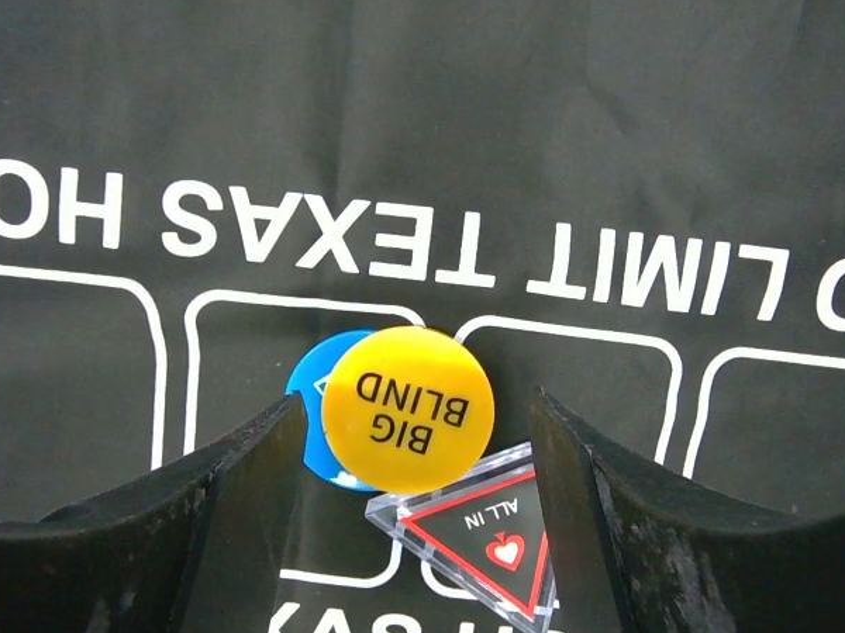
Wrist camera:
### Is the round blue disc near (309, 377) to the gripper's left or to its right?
Left, I think.

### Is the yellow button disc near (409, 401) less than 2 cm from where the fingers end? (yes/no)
yes

